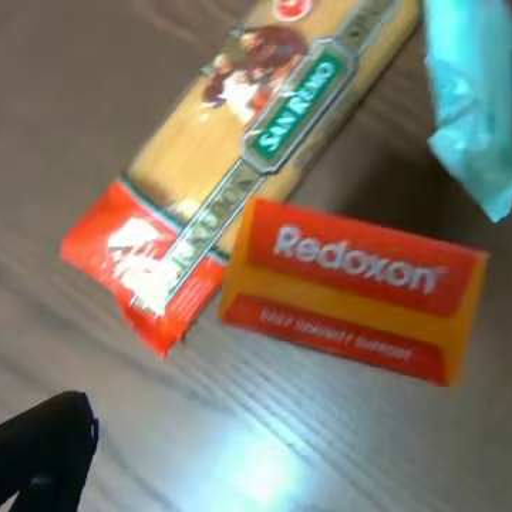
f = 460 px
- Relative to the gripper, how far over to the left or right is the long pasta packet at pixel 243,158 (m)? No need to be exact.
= left 0.04
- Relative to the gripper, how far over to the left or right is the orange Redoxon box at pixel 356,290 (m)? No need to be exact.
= right 0.01
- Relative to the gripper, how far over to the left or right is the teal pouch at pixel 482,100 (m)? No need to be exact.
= right 0.08
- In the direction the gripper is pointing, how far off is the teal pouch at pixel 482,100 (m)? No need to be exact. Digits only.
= 0.15
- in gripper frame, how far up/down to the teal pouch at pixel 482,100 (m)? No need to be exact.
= up 0.04
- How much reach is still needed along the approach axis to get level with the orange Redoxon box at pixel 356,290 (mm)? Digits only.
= 36
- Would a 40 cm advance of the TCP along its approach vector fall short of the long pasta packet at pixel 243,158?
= No
